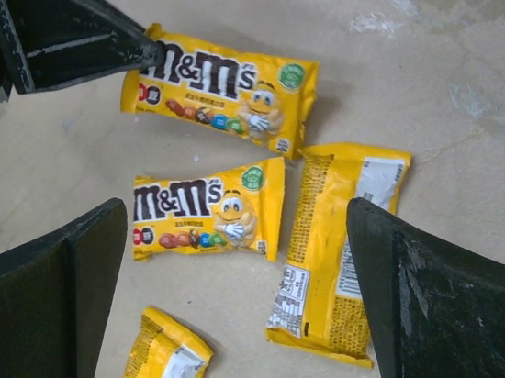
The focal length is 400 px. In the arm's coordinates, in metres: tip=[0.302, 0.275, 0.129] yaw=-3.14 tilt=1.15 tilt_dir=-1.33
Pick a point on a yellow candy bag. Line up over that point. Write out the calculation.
Yellow candy bag: at (242, 93)
Where the gripper would land: (312, 218)
Gap right in the picture ≈ -0.036 m
Gap up in the picture ≈ 0.076 m
Picture right, in the arm's axes = (cos(yaw), sin(yaw)) = (cos(-3.14), sin(-3.14)) = (-1.000, -0.002)
Picture up, in the arm's axes = (-sin(yaw), cos(yaw)) = (0.002, -1.000)
Move = gap right × picture right + gap up × picture up = -0.036 × (-1.000, -0.002) + 0.076 × (0.002, -1.000) = (0.036, -0.076) m
Target = tip + move = (0.302, 0.275) + (0.036, -0.076) = (0.338, 0.199) m
Length of the move = √(0.036² + (-0.076)²) = 0.084 m
Lined up to begin with (within 0.02 m)? 0.084 ≥ 0.02, so no
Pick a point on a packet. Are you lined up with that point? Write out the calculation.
Packet: at (212, 213)
Where the gripper would land: (312, 218)
Gap right in the picture ≈ -0.068 m
Gap up in the picture ≈ 0.005 m
Picture right, in the arm's axes = (cos(yaw), sin(yaw)) = (cos(-3.14), sin(-3.14)) = (-1.000, -0.002)
Picture up, in the arm's axes = (-sin(yaw), cos(yaw)) = (0.002, -1.000)
Move = gap right × picture right + gap up × picture up = -0.068 × (-1.000, -0.002) + 0.005 × (0.002, -1.000) = (0.068, -0.005) m
Target = tip + move = (0.302, 0.275) + (0.068, -0.005) = (0.370, 0.270) m
Length of the move = √(0.068² + (-0.005)²) = 0.068 m
Lined up (within 0.02 m)? 0.068 ≥ 0.02, so no
